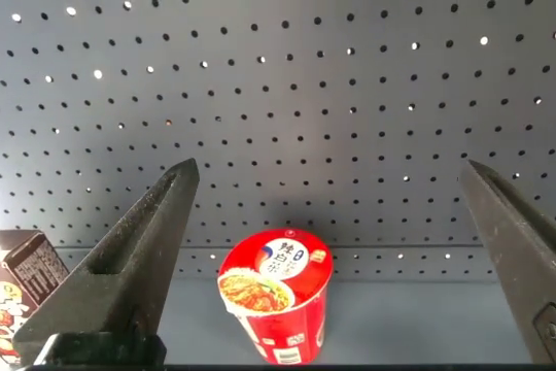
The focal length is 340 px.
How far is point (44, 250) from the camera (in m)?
0.301
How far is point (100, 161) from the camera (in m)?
0.348
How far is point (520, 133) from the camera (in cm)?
29.2
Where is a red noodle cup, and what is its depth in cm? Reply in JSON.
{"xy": [276, 268], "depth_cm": 29.4}
